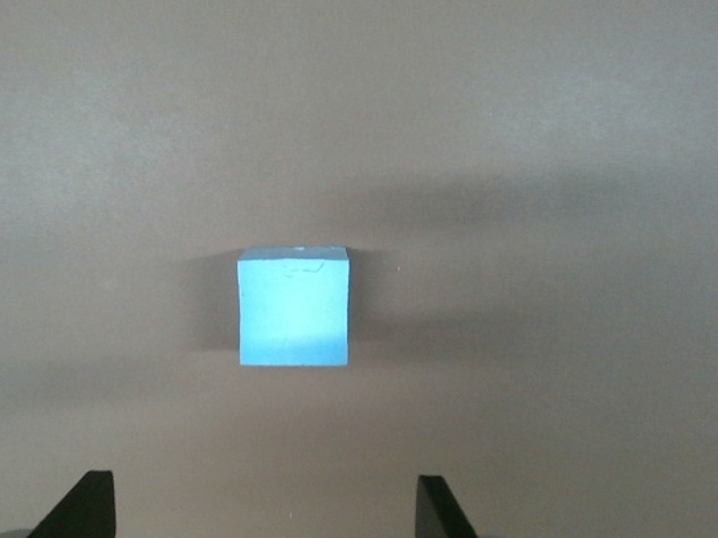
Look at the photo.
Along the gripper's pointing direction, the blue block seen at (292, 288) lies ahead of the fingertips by 113 mm.
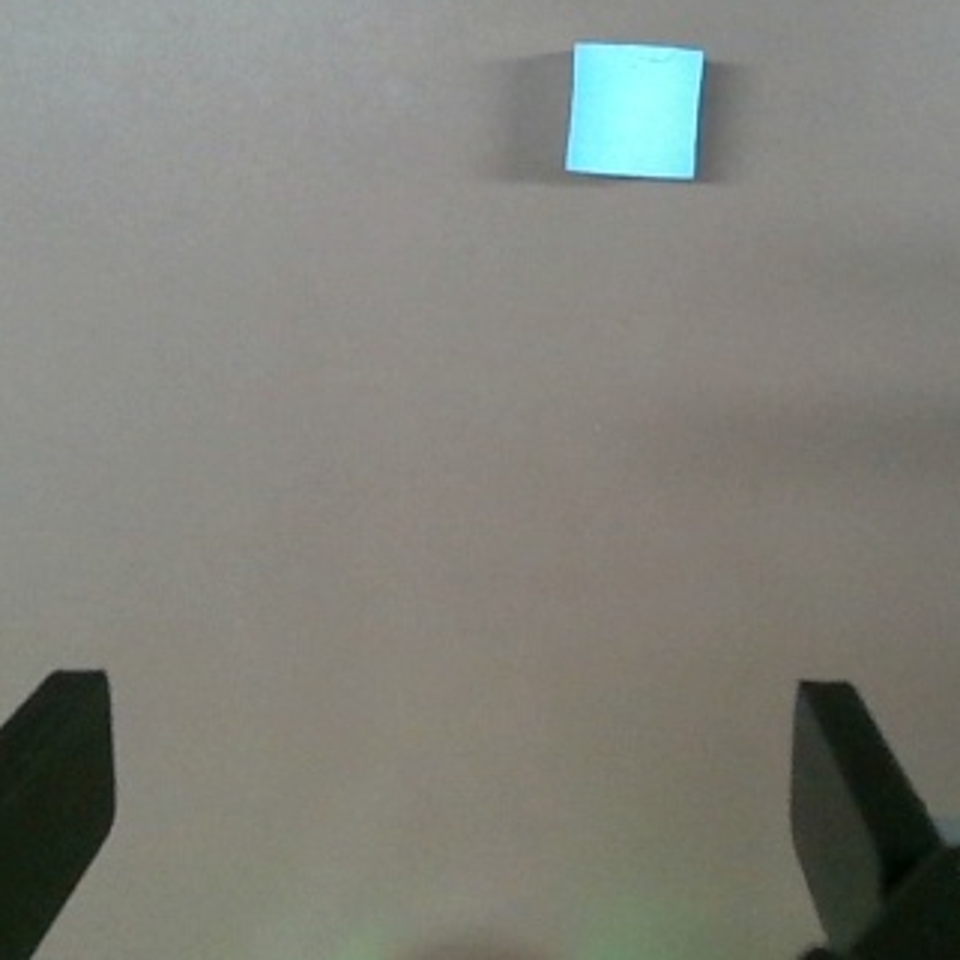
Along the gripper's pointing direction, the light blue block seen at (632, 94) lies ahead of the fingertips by 384 mm.
